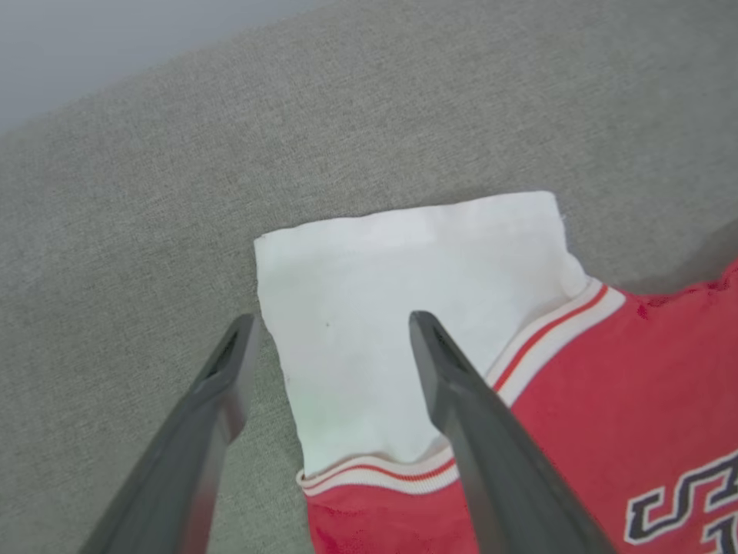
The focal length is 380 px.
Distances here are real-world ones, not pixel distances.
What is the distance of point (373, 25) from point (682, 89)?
0.201 metres

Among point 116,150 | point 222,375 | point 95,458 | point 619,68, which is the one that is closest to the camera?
point 222,375

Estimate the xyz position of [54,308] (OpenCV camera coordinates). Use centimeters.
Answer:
(-15.9, 1.6, 17.5)

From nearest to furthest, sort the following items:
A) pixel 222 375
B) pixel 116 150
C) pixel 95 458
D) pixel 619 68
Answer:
pixel 222 375 → pixel 95 458 → pixel 116 150 → pixel 619 68

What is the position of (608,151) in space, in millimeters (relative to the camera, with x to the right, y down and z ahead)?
(138, -73, 225)

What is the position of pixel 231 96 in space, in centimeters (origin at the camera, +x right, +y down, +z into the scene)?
(-8.1, -10.7, 21.1)

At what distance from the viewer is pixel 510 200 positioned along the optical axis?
0.646 ft

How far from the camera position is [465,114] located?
0.221 metres

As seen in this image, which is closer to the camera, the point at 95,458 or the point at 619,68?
the point at 95,458

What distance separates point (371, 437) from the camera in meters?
0.173

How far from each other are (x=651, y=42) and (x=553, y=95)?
0.307 ft

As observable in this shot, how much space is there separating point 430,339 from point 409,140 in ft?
0.504

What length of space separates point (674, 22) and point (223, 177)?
0.323m

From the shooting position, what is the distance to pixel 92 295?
0.178m

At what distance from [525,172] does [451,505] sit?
172mm

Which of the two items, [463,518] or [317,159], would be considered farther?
[317,159]

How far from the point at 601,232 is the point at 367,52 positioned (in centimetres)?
17.1

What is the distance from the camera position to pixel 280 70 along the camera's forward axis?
0.219 m

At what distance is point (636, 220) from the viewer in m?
0.216

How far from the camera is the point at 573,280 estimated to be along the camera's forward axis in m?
0.193

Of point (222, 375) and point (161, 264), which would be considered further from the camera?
point (161, 264)

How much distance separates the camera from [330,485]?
0.165m

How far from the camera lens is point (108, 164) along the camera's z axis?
19.5 centimetres
